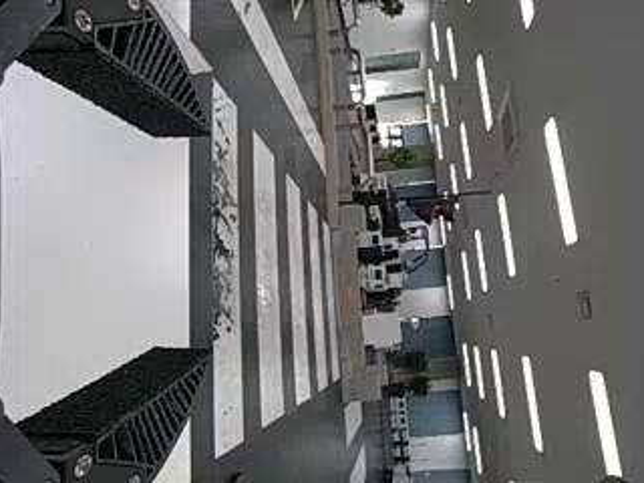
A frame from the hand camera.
Along the viewing direction, how far away is the surface at 510,399?
=> 7.11 m
Let me check the distance from the surface at 389,341 to the surface at 514,387.
=> 2.70 m
Could you work out the distance between the surface at 574,204 and the surface at 409,25?
=> 8.94 m
